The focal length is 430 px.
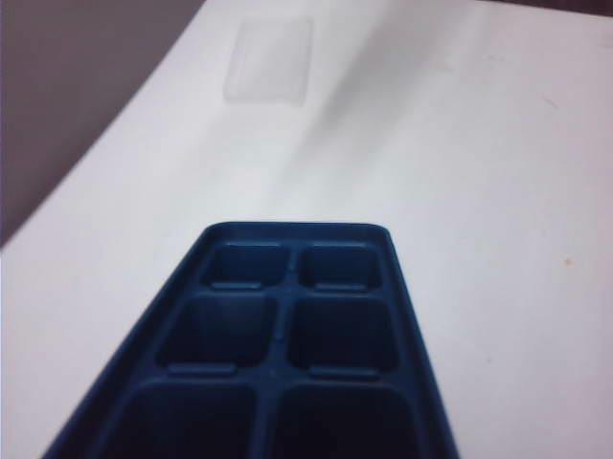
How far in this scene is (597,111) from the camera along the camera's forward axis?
0.322 meters

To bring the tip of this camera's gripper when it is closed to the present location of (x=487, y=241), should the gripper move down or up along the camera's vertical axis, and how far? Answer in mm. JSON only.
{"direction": "up", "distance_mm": 31}

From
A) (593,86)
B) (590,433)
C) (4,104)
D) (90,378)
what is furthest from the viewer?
(4,104)

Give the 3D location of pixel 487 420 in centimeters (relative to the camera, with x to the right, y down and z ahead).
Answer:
(8.3, 9.2, 21.2)

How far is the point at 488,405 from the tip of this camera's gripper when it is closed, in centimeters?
16.1

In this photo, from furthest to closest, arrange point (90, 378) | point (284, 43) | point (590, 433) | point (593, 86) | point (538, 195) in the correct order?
point (284, 43) → point (593, 86) → point (538, 195) → point (90, 378) → point (590, 433)

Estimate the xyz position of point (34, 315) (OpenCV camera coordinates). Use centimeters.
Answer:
(-17.3, 5.2, 27.1)

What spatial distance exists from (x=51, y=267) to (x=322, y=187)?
189 mm

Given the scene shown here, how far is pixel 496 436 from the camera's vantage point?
0.207 metres

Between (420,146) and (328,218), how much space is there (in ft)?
0.303

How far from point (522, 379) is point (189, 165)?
26.1cm

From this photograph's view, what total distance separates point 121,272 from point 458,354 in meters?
0.212

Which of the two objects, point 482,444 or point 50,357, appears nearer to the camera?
point 482,444

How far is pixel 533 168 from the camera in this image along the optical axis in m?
0.298

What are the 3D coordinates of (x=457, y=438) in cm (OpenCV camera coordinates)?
(6.8, 9.9, 20.8)

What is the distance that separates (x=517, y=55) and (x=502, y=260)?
0.662 feet

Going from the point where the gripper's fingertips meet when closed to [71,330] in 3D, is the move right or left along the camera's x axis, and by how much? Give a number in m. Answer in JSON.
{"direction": "left", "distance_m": 0.137}

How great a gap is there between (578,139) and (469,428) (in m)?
0.219

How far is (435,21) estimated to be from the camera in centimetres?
40.2

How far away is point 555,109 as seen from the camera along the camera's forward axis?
32.6 cm

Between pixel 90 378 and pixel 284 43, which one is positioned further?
pixel 284 43

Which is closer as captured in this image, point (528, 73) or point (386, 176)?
point (386, 176)

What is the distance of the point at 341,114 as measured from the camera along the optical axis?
0.347 m

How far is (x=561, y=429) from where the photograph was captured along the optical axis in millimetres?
206

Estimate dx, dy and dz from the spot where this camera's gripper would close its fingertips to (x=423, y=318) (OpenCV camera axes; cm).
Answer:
(7.1, 1.2, 14.9)

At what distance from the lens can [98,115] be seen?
0.752 meters

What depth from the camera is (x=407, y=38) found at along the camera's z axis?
0.393m
